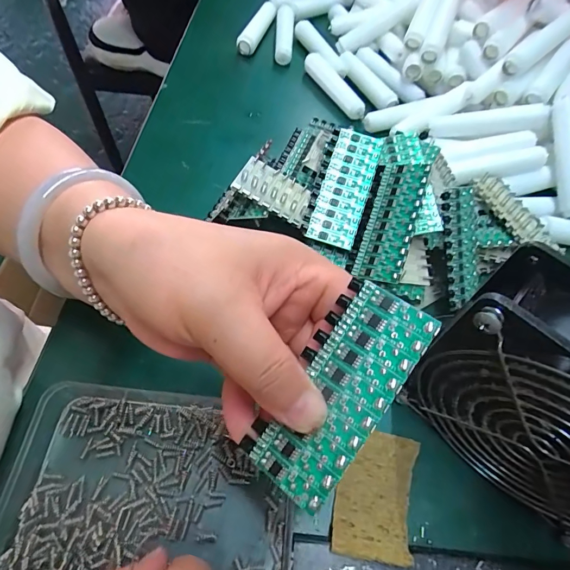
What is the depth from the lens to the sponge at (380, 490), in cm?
20.5
